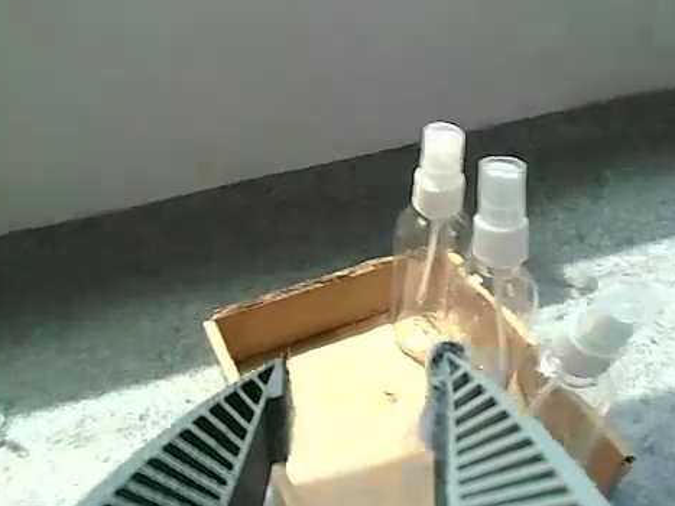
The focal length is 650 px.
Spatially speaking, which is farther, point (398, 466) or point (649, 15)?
point (649, 15)

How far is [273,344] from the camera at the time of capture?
37.8 centimetres

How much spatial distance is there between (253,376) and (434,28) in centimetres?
40.3

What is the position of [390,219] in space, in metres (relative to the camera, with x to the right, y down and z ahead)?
(0.038, -0.024, 0.464)

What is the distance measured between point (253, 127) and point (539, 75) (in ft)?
0.777

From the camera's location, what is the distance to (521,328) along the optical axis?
1.024ft

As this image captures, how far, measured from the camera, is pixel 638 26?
1.773 ft

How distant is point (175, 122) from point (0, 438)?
0.229 m

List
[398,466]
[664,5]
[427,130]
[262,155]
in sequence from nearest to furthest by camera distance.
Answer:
[427,130] < [398,466] < [262,155] < [664,5]

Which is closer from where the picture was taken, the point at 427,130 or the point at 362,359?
the point at 427,130

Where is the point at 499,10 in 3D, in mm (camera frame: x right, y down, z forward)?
(116, -174, 485)

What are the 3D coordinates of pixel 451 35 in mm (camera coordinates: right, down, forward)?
(82, -157, 484)

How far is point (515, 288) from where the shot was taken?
0.969ft

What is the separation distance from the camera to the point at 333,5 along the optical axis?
1.432 ft

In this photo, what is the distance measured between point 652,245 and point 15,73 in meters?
0.419

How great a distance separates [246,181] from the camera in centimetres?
49.6

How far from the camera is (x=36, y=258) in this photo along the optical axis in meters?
0.436

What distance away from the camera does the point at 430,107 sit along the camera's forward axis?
0.518 m

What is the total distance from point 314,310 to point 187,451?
0.274m

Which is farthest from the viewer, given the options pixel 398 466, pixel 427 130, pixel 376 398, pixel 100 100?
pixel 100 100

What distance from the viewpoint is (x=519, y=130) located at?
542 millimetres

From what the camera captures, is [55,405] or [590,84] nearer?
[55,405]

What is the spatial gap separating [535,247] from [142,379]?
26.5 centimetres
